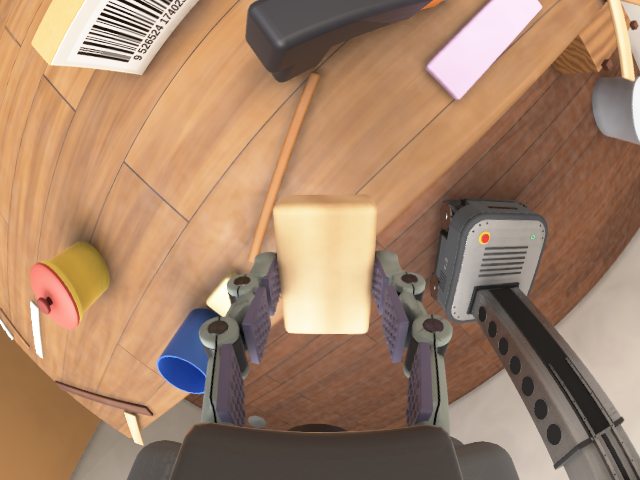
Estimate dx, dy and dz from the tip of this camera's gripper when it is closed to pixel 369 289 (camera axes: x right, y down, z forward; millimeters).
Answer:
(23, 3, 7)

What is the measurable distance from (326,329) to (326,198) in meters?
0.075

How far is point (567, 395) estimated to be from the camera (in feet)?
1.417

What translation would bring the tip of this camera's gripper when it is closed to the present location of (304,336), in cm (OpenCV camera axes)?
(-8.1, 46.0, 121.0)

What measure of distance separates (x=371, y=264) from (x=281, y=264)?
1.79 inches

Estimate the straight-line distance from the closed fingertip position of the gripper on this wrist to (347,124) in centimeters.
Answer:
19.1

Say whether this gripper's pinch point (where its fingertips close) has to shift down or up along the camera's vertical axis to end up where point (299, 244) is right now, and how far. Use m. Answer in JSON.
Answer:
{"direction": "up", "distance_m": 0.021}

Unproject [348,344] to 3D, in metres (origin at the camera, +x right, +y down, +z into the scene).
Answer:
(0.146, 0.535, 1.365)

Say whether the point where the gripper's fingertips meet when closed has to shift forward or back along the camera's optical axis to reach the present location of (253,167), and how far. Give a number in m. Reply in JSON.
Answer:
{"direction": "forward", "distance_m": 0.147}

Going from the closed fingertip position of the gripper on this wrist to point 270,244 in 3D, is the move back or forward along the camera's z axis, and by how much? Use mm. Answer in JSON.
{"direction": "forward", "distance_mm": 183}

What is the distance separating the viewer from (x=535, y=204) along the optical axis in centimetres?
103.6

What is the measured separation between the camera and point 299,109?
0.251 m

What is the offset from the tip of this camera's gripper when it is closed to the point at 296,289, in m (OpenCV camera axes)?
(-0.015, 0.003, 0.008)

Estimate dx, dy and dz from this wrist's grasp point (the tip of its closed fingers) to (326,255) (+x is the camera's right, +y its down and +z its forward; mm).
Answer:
(0, -16, -1)

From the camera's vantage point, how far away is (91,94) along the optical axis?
0.797 feet

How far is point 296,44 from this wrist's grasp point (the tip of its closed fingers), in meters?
0.148

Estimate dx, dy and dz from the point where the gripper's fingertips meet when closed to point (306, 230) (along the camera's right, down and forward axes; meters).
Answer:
(-0.009, -0.028, -0.005)

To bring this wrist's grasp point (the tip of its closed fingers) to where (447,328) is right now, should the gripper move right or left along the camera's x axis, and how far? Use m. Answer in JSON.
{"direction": "right", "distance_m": 0.041}

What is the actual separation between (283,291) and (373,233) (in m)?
0.057

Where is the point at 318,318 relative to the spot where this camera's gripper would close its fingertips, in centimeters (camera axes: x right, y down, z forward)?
(-0.4, 2.1, 1.5)
